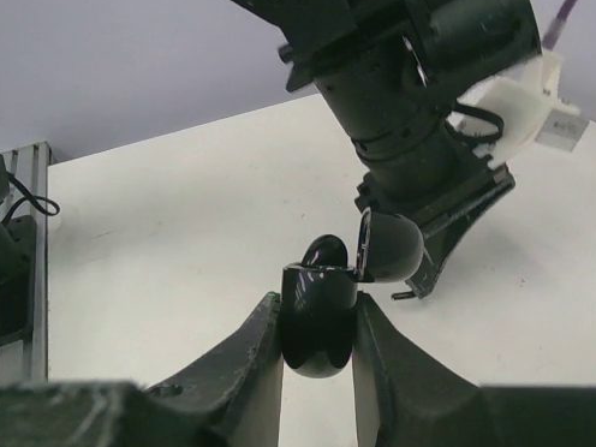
1. How far is point column 82, row 165 from where the picture was taken?
(A) 42.2 centimeters (B) 67.1 centimeters
B
2. Which is further off, the black earbud at column 327, row 250 or point column 329, row 41?
(A) the black earbud at column 327, row 250 (B) point column 329, row 41
B
3. Is the round black charging case at column 320, row 322 farther from the camera than point column 471, row 234?
(A) Yes (B) No
B
